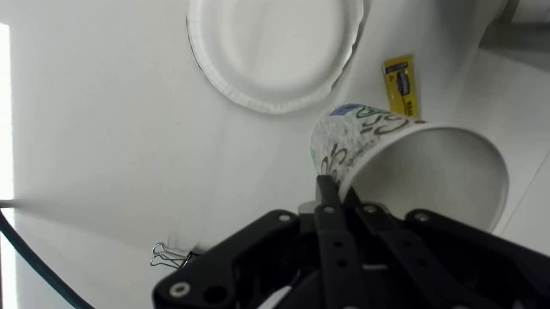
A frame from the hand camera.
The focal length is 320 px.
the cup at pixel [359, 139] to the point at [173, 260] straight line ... 28.2 centimetres.
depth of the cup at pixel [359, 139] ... 16.1 centimetres.
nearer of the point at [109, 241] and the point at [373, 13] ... The point at [373, 13].
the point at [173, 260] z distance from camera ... 35.7 centimetres.
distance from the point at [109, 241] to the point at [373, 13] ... 35.0 centimetres.
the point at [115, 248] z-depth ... 34.0 centimetres.
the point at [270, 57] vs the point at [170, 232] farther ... The point at [170, 232].
